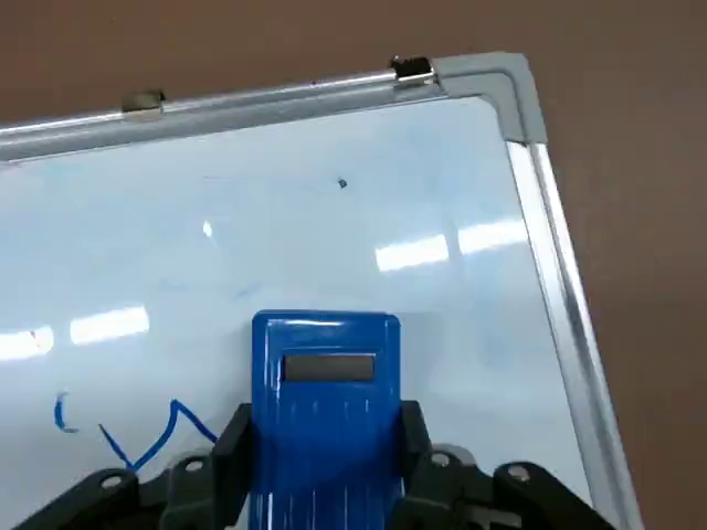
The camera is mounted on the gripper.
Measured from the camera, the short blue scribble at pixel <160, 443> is 16.9 centimeters away.
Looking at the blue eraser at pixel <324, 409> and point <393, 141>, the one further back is point <393, 141>.
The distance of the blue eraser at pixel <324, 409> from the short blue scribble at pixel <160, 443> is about 7.8 centimeters.
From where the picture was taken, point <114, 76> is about 19.9 centimeters away.
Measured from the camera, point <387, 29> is 21.1 centimeters away.
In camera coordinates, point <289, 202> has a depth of 18.5 centimeters.
